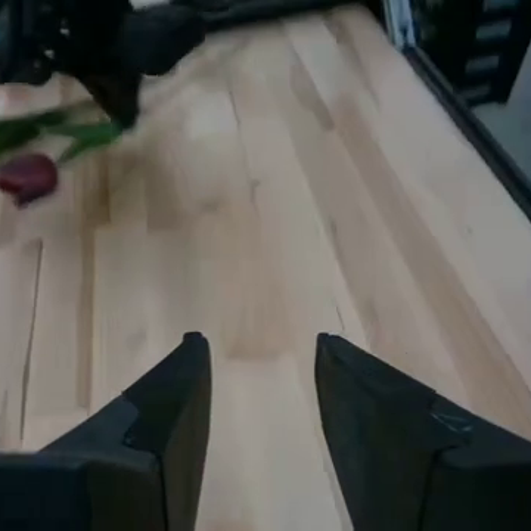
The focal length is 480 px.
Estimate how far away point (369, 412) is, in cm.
7.5
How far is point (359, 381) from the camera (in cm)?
7.9
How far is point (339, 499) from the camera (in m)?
0.25
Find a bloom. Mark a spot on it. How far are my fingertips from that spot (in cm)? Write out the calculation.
Where the fingertips would meet: pixel (265, 353), depth ≈ 11.0 cm
Bloom: pixel (25, 176), depth ≈ 41.8 cm
Ahead = object depth - fingertip depth = 41.8 - 11.0 = 30.8 cm
Right of the fingertips ≈ -18.1 cm
Down from the fingertips ≈ -10.1 cm
Straight-line distance = sqrt(ahead^2 + right^2 + down^2) = sqrt(30.8^2 + (-18.1)^2 + (-10.1)^2) = 37.1 cm
